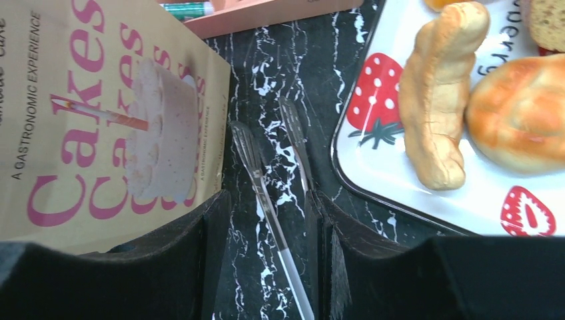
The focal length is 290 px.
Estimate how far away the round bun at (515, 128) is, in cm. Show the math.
Real size ≈ 7.2 cm
Opposite edges: (515, 60), (515, 171)
Apparent size = 171 - 60 = 111 px
Depth = focal length · real size / apparent size = 290 · 7.2 / 111 = 18.8 cm
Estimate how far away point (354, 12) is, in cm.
28.6
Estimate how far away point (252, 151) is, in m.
0.338
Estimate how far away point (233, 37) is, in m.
0.368
